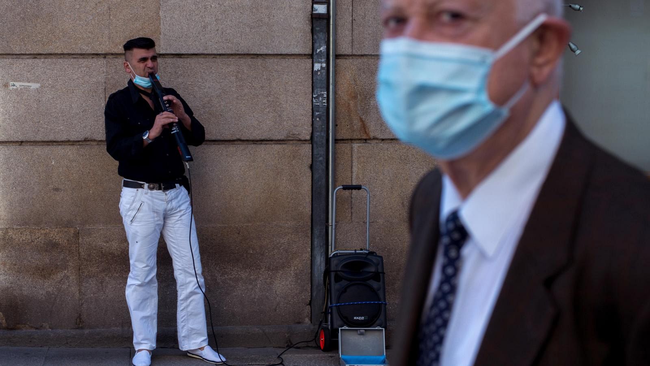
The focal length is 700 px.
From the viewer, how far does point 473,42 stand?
1.22 m

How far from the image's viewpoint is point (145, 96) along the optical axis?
5.36 m

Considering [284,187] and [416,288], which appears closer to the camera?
[416,288]

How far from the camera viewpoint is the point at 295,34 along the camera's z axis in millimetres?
6066

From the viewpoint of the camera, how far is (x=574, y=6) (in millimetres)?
6266

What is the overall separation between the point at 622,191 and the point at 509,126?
0.74 feet

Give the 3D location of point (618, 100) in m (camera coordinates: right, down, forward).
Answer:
(2.73, -0.76, 6.53)

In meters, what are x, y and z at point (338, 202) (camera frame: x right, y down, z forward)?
(0.12, 0.17, 6.20)

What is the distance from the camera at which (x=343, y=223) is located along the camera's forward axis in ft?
20.4

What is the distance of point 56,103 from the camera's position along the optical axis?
600cm

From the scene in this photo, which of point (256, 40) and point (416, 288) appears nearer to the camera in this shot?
point (416, 288)

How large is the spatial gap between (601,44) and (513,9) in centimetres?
582

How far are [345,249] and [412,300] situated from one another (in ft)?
14.8

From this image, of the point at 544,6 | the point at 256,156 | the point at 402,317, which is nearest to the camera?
the point at 544,6

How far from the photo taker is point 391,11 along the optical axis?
1309 mm

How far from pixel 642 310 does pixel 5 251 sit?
5956 millimetres

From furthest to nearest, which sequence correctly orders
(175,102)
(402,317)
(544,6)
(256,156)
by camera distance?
(256,156) > (175,102) > (402,317) > (544,6)

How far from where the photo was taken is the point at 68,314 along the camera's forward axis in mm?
6086

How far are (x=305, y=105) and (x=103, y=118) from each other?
1734mm

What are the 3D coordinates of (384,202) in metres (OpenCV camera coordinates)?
(0.53, 0.17, 6.24)

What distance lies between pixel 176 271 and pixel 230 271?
0.75 m

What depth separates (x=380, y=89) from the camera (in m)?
1.45

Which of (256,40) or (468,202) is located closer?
(468,202)
